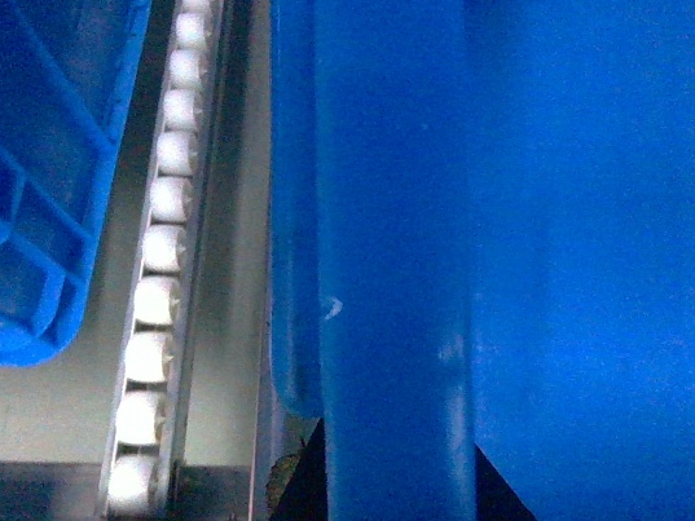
1. Figure out whether the point at 325,498 or the point at 655,266 is nearer the camera.
a. the point at 655,266
b. the point at 325,498
b.
2. From this vantage point, how far off is the point at 668,335?
a. 43.1 cm
b. 22.1 cm
c. 11.4 cm
b.
3. Check which of the point at 74,226 and the point at 167,84 is farther from the camera.
a. the point at 74,226
b. the point at 167,84
b.
4. How far does the point at 452,437 lie from the point of view of this shot?
a. 6.1 cm
b. 13.0 cm
a.
